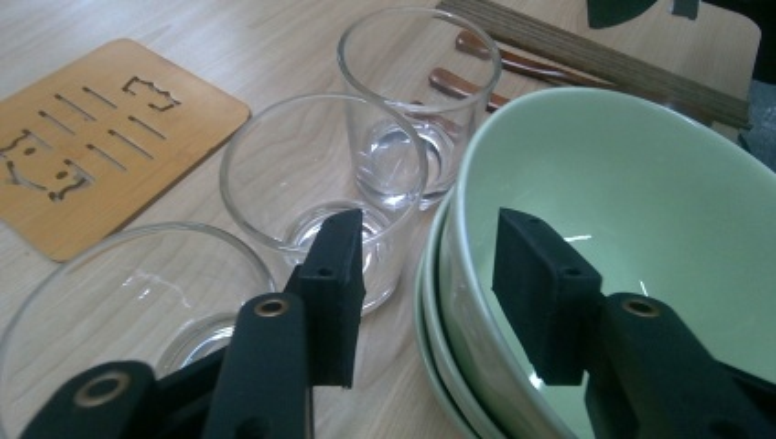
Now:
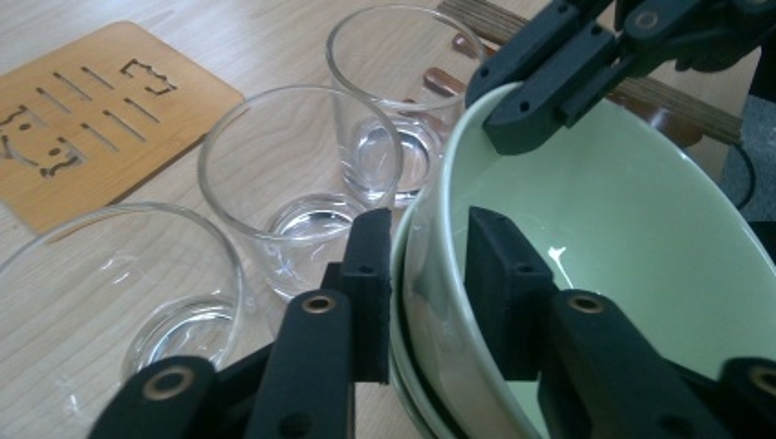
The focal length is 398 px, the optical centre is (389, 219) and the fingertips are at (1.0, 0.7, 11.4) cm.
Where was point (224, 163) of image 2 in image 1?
[236, 175]
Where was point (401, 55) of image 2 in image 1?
[405, 57]
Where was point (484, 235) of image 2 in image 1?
[522, 237]
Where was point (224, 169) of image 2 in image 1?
[237, 180]
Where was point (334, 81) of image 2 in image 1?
[344, 87]
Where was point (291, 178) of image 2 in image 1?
[305, 186]
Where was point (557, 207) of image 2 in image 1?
[588, 205]
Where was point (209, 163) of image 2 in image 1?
[230, 172]
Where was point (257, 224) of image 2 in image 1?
[276, 234]
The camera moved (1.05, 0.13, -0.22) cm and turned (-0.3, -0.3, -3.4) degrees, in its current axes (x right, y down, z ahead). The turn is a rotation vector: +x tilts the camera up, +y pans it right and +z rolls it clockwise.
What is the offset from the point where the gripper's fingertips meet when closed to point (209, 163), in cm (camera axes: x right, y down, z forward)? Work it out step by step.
In image 1: (230, 172)
Lens distortion: small
Corrected for the turn = (230, 172) rotated by (0.3, 0.3, 3.4) degrees = (235, 161)
Parallax in x = 235 − 209 = 26 px
Pixels from centre = 235 − 389 = -154 px
Depth = (focal length × move right − pixels from centre × move ahead) ÷ parallax = (398 × 1.05 − (-154) × (-0.22)) ÷ 26 = (417.9 − 33.88) ÷ 26 = 384.02 ÷ 26 = 14.8 cm
Right of the camera = (x − centre x) × depth ÷ focal length = (209 − 389) × 14.8 ÷ 398 = -6.7 cm
Down from the camera = (y − centre y) × depth ÷ focal length = (163 − 219) × 14.8 ÷ 398 = -2.1 cm
Offset = (right, down, depth) − fingertips = (-6.7, -2.1, 14.8) − (1.0, 0.7, 11.4) = (-7.7, -2.8, 3.4) cm
Between the fingers? no
